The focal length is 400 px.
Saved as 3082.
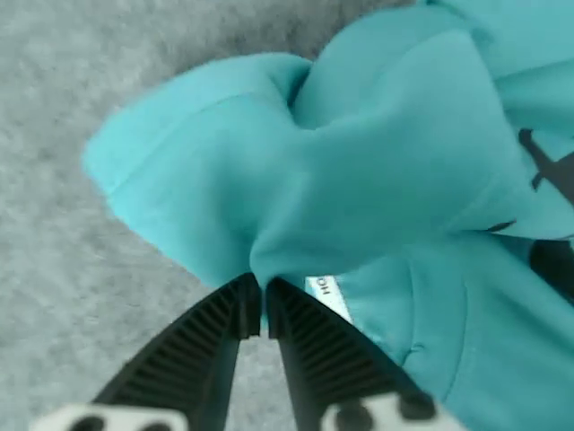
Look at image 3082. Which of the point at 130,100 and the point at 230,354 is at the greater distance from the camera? The point at 130,100
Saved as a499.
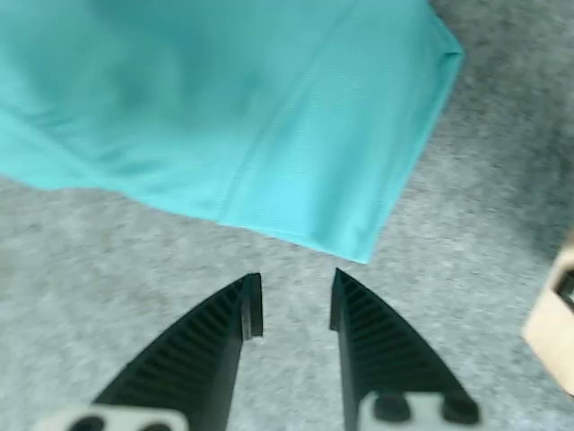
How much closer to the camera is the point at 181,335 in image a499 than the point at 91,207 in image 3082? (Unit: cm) 7.9cm
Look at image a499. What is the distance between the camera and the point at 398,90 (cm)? About 18.2cm
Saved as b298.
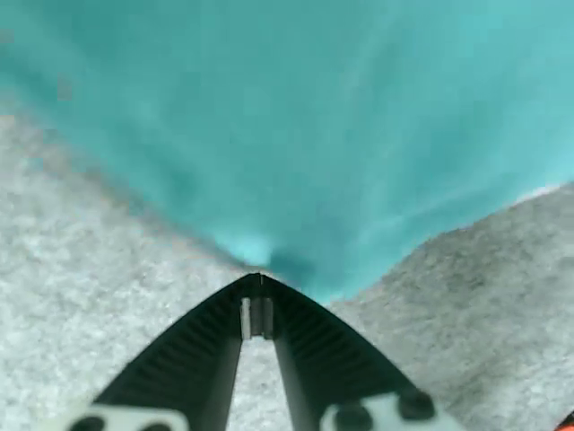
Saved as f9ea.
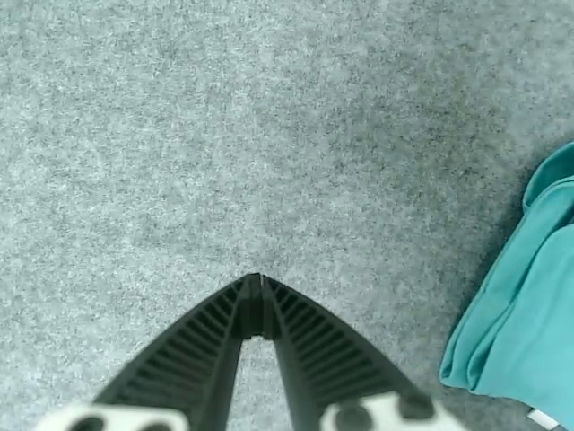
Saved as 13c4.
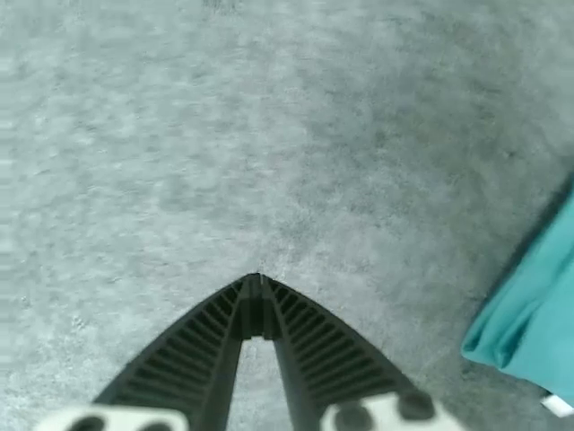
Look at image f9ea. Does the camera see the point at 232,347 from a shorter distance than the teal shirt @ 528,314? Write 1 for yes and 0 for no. 1
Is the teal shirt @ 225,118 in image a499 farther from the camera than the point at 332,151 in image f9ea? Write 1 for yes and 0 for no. 0
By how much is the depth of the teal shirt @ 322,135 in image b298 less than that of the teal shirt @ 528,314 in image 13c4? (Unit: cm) 11.8cm
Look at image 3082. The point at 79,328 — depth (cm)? About 18.6cm
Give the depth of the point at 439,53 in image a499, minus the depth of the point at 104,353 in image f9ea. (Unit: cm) -6.4cm
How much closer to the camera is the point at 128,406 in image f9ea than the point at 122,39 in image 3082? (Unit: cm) 9.2cm
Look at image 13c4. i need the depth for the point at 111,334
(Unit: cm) About 23.4cm
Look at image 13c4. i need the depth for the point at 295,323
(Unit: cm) About 10.6cm
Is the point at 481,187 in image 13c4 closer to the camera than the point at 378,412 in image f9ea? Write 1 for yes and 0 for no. 0
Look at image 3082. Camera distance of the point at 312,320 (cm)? About 10.6cm
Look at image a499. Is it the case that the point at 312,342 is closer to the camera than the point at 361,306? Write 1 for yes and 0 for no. 0
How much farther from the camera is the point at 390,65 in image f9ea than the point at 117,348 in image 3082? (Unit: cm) 3.8cm
